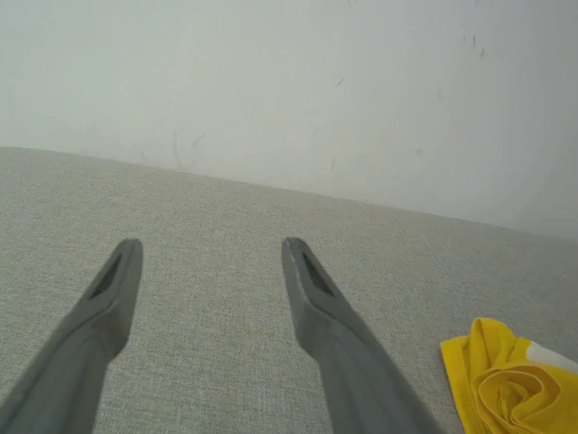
distance from point <13, 118> to point <185, 154> (cm)	31
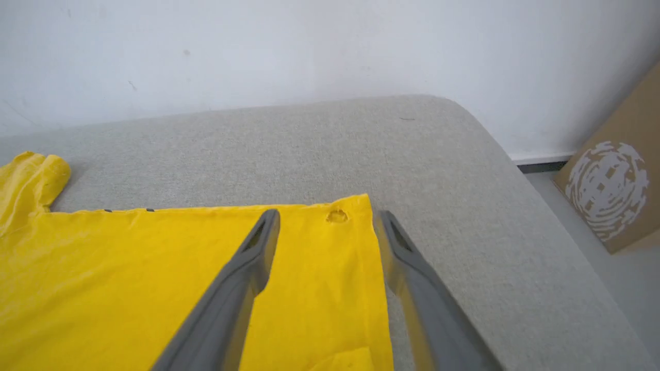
distance from point <527, 269> to point <51, 178> (cm)	47
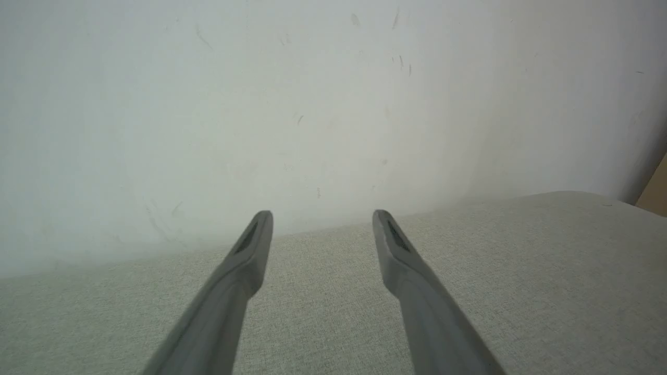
distance from point <302, 273> to point <173, 54> (cm)	31
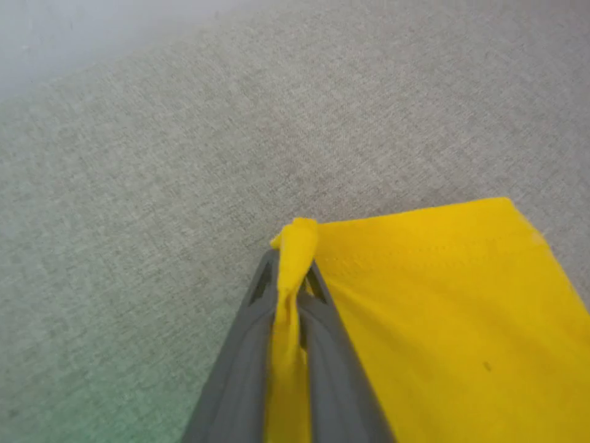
distance from point <271, 314> to point <180, 416> (cm)	5
